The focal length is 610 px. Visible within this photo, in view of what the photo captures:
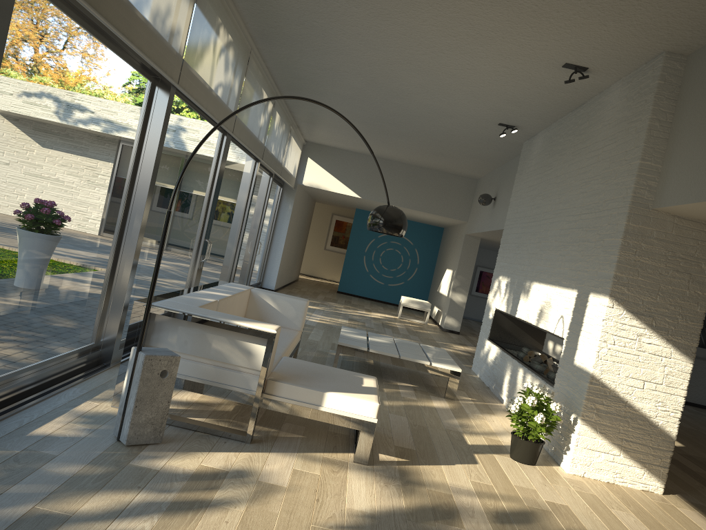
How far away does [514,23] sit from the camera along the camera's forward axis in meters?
4.39

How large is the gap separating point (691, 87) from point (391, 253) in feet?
37.6

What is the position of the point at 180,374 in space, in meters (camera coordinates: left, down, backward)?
(1.02, 0.69, -3.59)

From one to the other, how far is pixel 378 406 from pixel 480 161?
711cm

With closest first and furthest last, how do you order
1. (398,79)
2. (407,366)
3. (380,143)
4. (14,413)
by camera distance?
(14,413) < (407,366) < (398,79) < (380,143)

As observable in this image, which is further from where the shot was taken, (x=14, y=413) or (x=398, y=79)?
(x=398, y=79)

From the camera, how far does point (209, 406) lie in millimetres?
4030

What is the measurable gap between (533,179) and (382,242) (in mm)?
8547

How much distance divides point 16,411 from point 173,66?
2.44 m

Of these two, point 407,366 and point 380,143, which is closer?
point 407,366

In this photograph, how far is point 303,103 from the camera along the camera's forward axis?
8625 millimetres

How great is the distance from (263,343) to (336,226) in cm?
1580

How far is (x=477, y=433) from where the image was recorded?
4.86m

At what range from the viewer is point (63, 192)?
3.46 m

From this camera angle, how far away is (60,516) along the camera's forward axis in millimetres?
2300

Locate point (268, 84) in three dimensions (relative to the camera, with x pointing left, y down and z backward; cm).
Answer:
(104, -212, -751)

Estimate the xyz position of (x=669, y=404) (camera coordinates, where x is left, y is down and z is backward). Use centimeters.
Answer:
(-223, 104, -431)

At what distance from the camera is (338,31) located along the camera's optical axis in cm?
538

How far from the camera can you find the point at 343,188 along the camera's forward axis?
12033 mm

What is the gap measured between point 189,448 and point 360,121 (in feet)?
21.6

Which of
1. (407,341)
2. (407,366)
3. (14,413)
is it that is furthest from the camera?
(407,341)

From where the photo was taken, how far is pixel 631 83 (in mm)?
4758
